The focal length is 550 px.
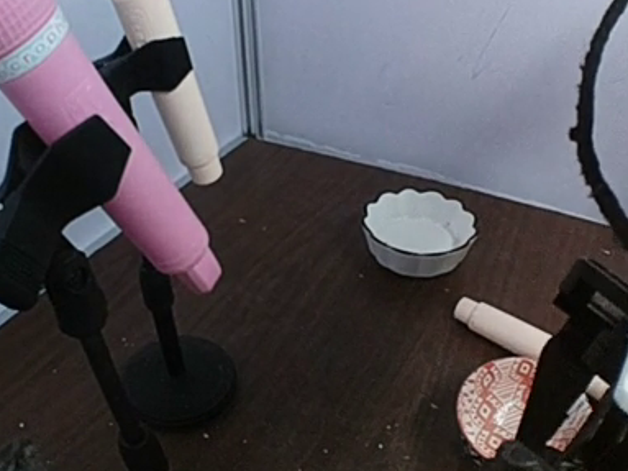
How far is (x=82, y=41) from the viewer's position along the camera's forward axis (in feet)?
1.968

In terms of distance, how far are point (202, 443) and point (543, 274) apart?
43.5 cm

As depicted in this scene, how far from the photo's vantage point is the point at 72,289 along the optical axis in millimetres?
213

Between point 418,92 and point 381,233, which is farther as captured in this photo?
point 418,92

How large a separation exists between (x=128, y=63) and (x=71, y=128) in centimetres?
14.6

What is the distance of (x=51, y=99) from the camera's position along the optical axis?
175 mm

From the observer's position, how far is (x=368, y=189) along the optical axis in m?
0.795

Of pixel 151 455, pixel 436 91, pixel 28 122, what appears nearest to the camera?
pixel 28 122

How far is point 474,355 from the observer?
53.7 cm

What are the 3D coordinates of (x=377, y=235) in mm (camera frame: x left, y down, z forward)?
(-78, 0, 673)

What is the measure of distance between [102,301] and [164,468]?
137 mm

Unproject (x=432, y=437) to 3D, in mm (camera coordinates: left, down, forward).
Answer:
(-105, 177, 459)

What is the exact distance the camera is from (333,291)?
0.618 m

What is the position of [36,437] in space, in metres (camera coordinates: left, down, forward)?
(0.250, 0.191, 0.443)

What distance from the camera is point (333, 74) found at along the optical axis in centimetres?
86.8

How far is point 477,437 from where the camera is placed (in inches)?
17.40

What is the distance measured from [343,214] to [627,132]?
428 millimetres

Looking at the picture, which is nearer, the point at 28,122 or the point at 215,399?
the point at 28,122

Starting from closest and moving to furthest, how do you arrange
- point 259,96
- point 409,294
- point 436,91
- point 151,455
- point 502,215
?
point 151,455
point 409,294
point 502,215
point 436,91
point 259,96

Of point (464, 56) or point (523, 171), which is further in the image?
point (523, 171)

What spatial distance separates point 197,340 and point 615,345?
0.438m

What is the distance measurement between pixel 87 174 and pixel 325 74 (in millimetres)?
733

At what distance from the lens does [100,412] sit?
47.3 centimetres
